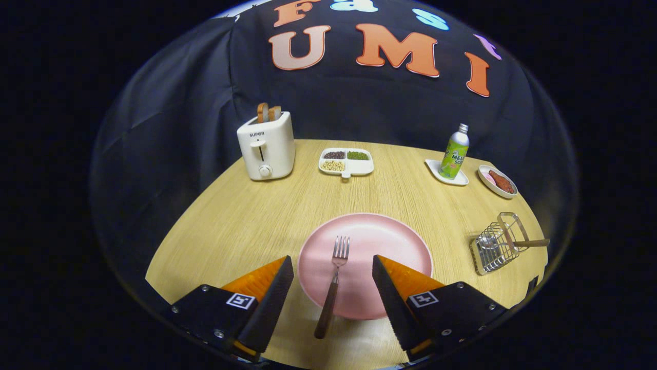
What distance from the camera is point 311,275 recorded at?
21.5 cm

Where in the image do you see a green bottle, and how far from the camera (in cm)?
[455,152], 36.3 cm

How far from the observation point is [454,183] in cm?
40.1

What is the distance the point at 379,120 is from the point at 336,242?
0.634m

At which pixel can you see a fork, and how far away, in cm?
(333, 280), 19.4 cm

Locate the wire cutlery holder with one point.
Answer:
(495, 246)

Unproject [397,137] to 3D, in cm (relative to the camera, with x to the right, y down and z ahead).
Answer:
(29.5, -28.4, 69.6)

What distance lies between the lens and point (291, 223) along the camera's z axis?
1.024 feet

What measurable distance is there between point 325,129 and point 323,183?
1.491 ft

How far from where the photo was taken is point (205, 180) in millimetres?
738

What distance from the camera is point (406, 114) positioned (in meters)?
0.607

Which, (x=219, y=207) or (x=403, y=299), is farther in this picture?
(x=219, y=207)

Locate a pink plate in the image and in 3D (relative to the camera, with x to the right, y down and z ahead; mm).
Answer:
(395,241), at (108, 97, 263)

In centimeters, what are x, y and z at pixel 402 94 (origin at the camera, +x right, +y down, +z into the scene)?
(29.4, -46.7, 54.7)

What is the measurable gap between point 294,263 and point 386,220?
177 millimetres

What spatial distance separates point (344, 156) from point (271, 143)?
0.238m

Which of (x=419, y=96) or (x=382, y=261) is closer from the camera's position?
(x=382, y=261)

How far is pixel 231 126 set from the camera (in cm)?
73.5

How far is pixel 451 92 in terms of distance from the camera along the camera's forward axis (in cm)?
45.8

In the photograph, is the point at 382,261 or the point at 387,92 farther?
the point at 387,92

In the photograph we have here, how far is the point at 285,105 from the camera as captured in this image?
693mm

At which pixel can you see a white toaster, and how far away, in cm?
(266,146), 35.7 cm
